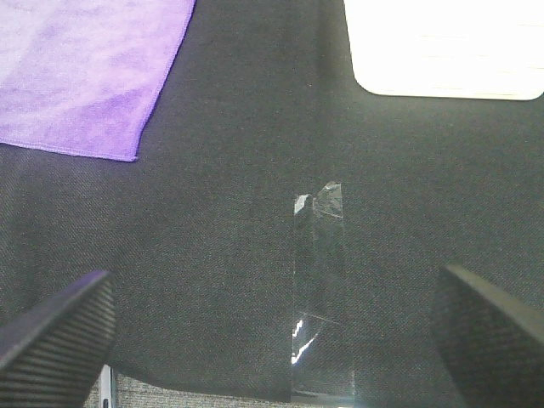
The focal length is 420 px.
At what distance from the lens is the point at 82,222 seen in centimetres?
36.2

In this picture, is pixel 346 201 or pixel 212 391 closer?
pixel 212 391

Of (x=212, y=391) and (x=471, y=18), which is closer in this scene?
(x=212, y=391)

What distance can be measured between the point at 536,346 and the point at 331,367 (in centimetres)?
25.2

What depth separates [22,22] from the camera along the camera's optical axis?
488 millimetres

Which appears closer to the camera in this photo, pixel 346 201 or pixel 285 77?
pixel 346 201

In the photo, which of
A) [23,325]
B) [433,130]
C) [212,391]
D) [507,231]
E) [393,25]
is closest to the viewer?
[23,325]

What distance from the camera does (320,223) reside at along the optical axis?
374 millimetres

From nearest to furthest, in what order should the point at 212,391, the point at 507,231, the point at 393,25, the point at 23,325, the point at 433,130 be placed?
1. the point at 23,325
2. the point at 212,391
3. the point at 507,231
4. the point at 433,130
5. the point at 393,25

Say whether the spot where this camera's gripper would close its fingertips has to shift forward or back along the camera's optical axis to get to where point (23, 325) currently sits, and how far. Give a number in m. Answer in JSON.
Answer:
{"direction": "back", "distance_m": 0.033}

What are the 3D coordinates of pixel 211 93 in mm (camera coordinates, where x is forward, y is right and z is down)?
(454, -65, -103)

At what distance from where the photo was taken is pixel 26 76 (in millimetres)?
447

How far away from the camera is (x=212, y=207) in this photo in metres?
0.377

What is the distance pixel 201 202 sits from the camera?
1.243 feet

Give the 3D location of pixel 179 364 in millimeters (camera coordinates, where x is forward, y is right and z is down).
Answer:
(306, -66, 125)

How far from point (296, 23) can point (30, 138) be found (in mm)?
325

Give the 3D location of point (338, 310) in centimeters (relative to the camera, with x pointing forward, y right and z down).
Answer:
(33.3, 5.2, 9.5)

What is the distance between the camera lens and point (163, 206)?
37.5 cm

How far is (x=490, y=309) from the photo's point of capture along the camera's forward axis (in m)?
0.093

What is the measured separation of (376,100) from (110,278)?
317mm

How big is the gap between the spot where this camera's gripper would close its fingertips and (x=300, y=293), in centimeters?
22.5

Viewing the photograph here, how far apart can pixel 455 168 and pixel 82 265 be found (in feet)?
1.140

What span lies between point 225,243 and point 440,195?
0.204 meters

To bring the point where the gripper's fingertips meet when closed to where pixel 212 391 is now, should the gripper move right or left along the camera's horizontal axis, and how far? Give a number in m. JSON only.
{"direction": "left", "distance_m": 0.042}

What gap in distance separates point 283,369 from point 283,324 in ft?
0.104

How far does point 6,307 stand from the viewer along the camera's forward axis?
320 millimetres

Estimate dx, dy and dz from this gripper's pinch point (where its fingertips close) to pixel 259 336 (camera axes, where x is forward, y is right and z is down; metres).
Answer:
(0.199, -0.009, 0.079)
